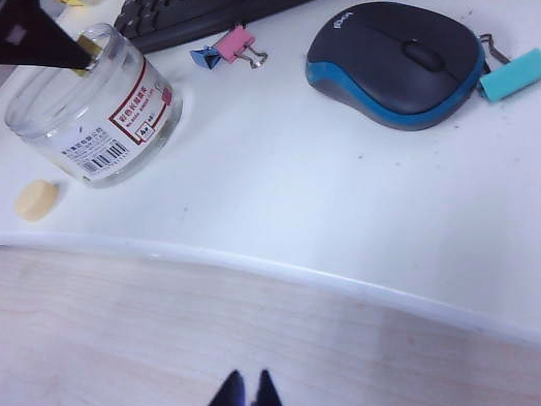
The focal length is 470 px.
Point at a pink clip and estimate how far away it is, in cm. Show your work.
Position in the image: (240, 39)
Edge pixels: (230, 62), (254, 38)
Apparent size = sqrt((254 - 230)^2 + (62 - 38)^2) = 34 px
Real size ≈ 2.6 cm
Distance = focal length * real size / apparent size = 470 * 2.6 / 34 = 35.9 cm
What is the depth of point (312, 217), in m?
0.225
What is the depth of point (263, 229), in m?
0.236
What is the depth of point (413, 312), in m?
0.181
